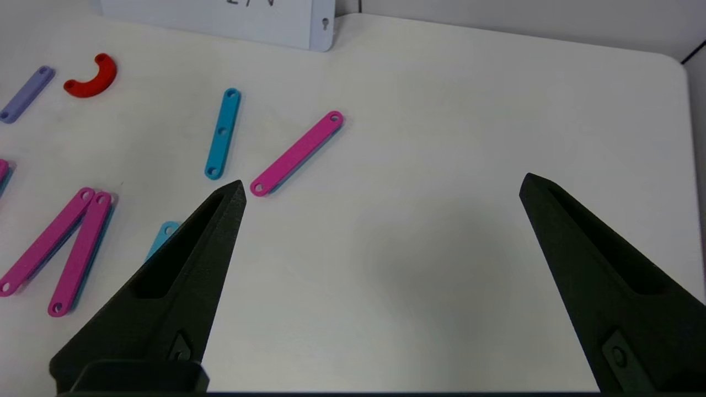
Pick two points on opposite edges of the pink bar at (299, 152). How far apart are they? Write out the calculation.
Physical size: about 12.9 cm
Opposite edges: (253, 194), (341, 114)
Size in pixels = sqrt((341 - 253)^2 + (194 - 114)^2) = 119 px
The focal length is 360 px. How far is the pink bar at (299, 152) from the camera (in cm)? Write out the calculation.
Distance = focal length * physical size / size in pixels = 360 * 12.9 / 119 = 39.0 cm
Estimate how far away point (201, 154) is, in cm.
40.8
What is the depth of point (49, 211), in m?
0.392
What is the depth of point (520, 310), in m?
0.326
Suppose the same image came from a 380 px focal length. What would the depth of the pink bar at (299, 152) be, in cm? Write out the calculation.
Distance = focal length * physical size / size in pixels = 380 * 12.9 / 119 = 41.2 cm
